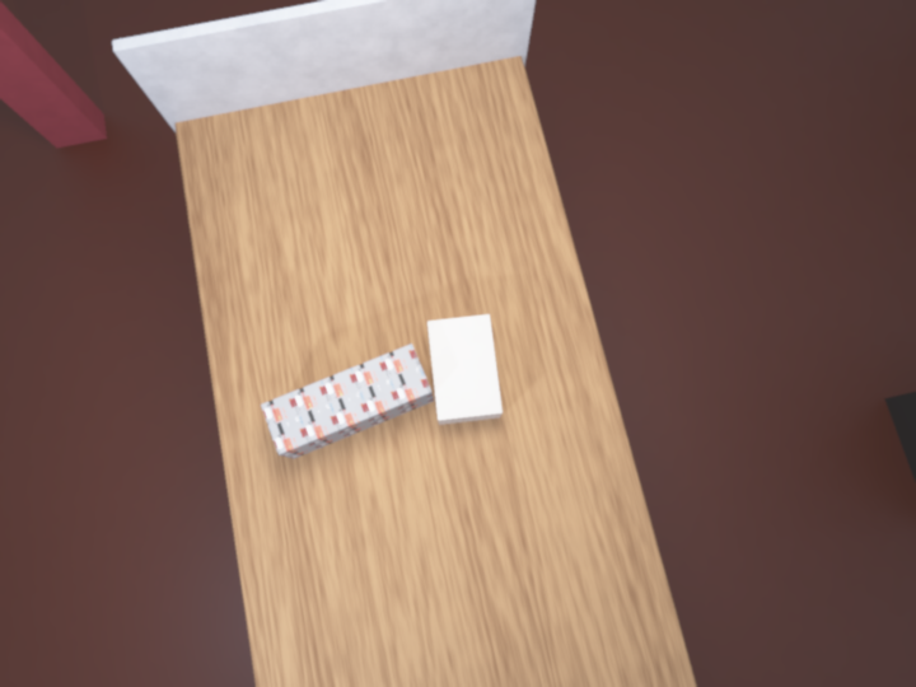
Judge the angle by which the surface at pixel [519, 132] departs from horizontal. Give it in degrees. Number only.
0
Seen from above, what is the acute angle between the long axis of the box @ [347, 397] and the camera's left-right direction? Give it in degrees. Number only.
23
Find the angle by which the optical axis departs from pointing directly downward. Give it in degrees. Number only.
13
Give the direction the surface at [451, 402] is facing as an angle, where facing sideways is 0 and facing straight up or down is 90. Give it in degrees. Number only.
90
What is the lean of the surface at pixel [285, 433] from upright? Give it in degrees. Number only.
90
